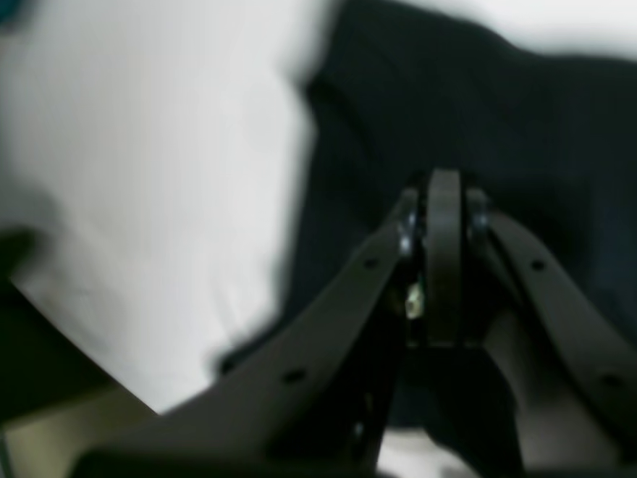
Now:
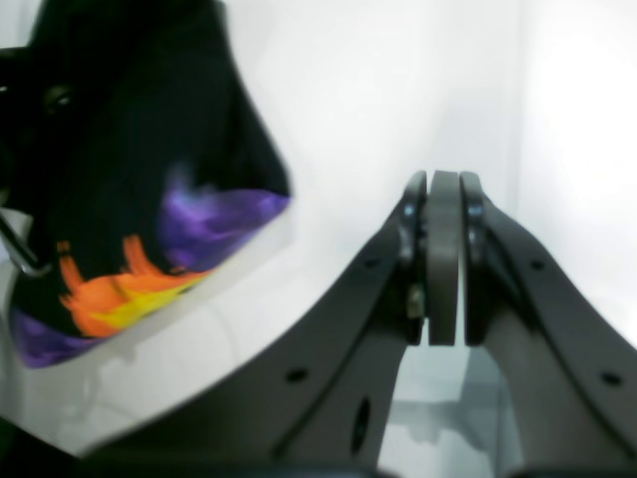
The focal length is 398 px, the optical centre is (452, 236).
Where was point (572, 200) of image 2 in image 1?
out of view
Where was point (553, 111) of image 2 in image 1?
out of view
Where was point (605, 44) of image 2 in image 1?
out of view
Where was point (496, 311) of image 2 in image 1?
on the gripper
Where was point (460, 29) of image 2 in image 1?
out of view
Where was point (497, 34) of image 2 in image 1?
out of view
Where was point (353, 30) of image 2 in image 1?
out of view
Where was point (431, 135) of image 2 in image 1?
out of view
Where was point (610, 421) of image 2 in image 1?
on the gripper
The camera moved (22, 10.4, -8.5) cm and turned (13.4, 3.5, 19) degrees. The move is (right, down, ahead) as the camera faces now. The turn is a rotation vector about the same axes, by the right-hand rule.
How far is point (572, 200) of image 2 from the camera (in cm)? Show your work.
Match in image 1: out of view, so can't triangulate
Depth by eye ≈ 19.0 cm
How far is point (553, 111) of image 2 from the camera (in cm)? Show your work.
Match in image 1: out of view, so can't triangulate
Depth by eye ≈ 19.1 cm
